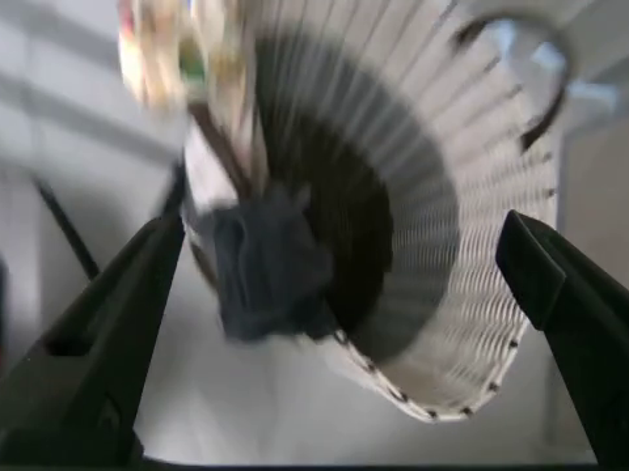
**Could you check if the spot at (250, 404) is closer to the camera than 52 inches? Yes or no?**
yes

**Report the depth value at the spot at (609, 149).**
39.6 inches

**Which is farther out, the spot at (5, 138) or the spot at (498, 77)?**
the spot at (5, 138)

**Estimate the true distance between the spot at (498, 77) and the spot at (539, 411).**
29.6 inches

**How far is the spot at (499, 302) from me, looking through this camera?**
17.4 inches

